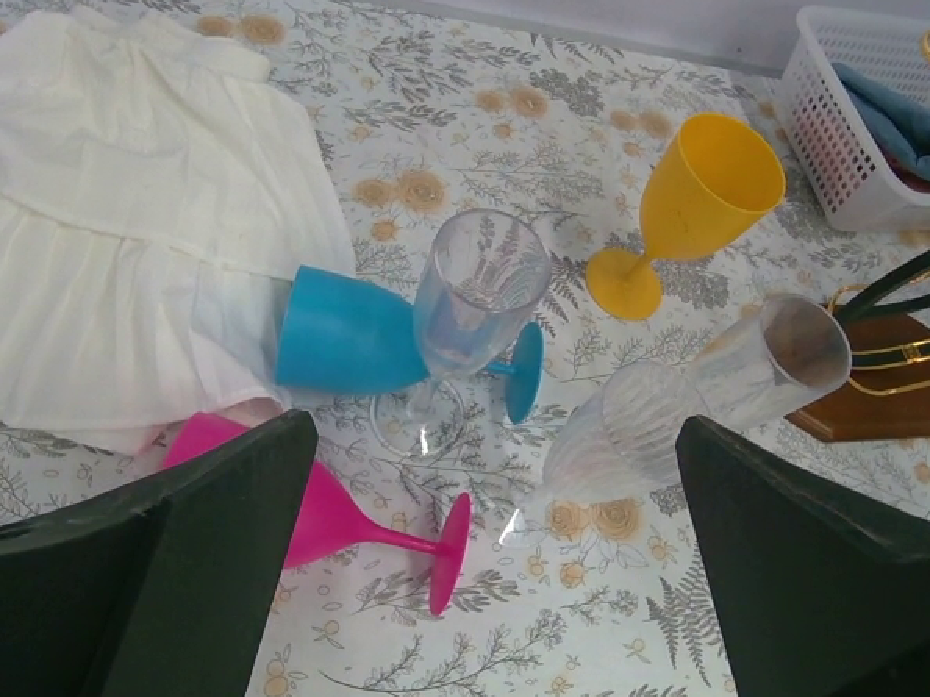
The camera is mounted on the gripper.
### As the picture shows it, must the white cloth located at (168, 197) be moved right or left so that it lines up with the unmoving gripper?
Right.

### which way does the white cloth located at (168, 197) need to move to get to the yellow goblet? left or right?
Right.

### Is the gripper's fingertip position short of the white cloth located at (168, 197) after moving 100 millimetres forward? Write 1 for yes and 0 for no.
1

